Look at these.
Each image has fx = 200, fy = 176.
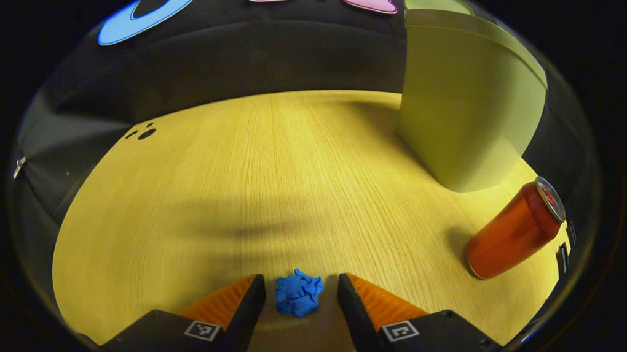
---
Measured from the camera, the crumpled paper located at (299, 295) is 4.4 in away.
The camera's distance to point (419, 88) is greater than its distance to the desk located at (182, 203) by 1.9 in.
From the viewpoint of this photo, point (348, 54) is 15.3 in away.
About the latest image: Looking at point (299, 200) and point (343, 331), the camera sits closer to point (343, 331).
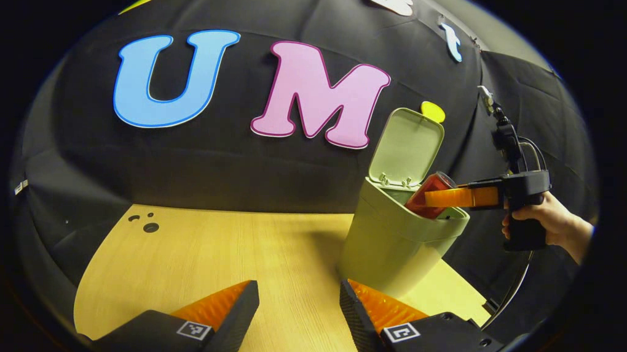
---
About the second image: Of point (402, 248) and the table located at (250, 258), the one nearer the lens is point (402, 248).
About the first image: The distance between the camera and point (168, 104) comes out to 15.0 in.
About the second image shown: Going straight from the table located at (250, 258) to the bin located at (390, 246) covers 12.9 in.
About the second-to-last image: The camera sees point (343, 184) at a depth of 8.4 in.
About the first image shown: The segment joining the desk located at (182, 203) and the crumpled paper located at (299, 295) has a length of 6.5 in.
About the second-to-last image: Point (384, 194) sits 8.1 in from the camera.
